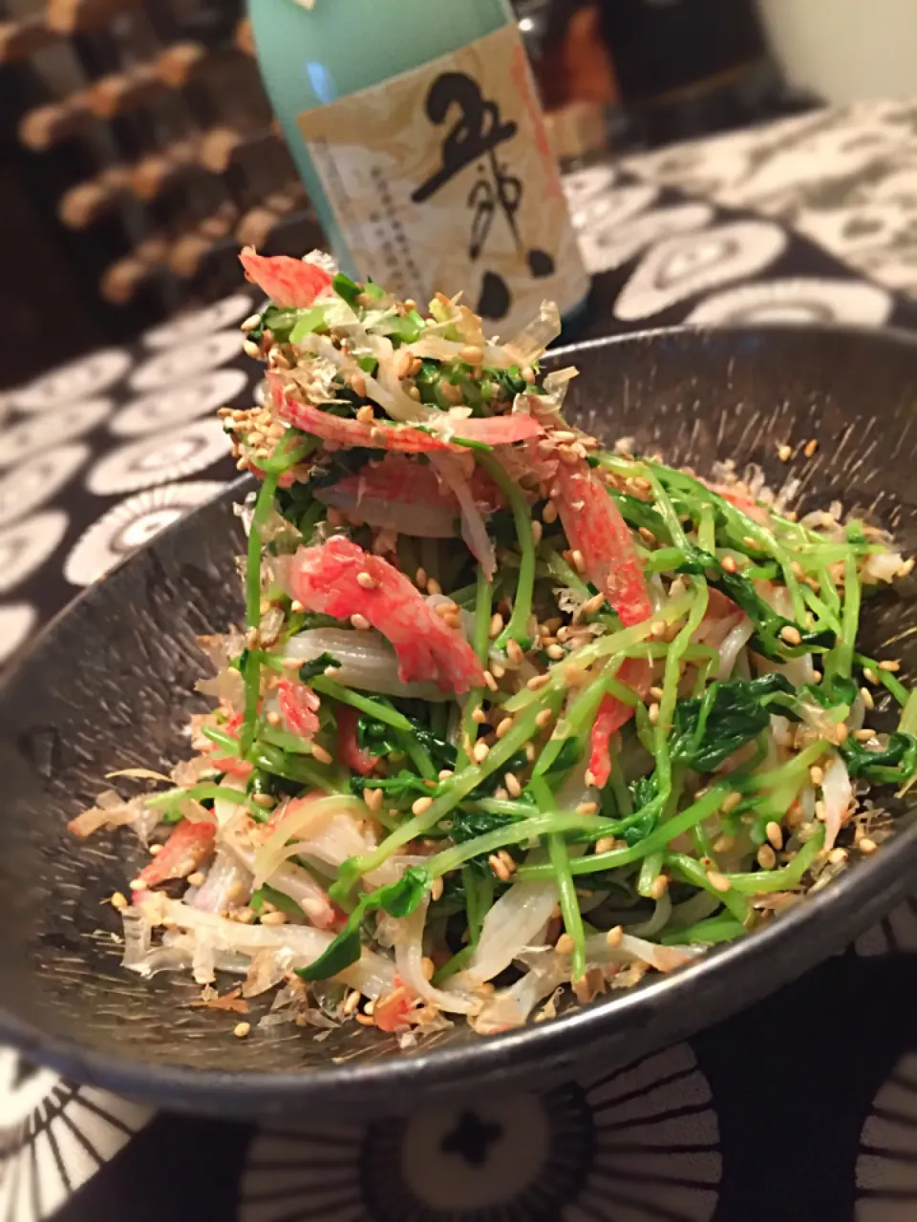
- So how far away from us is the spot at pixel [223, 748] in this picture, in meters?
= 0.363
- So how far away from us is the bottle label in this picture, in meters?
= 0.480
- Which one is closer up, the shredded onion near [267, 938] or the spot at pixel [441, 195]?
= shredded onion near [267, 938]
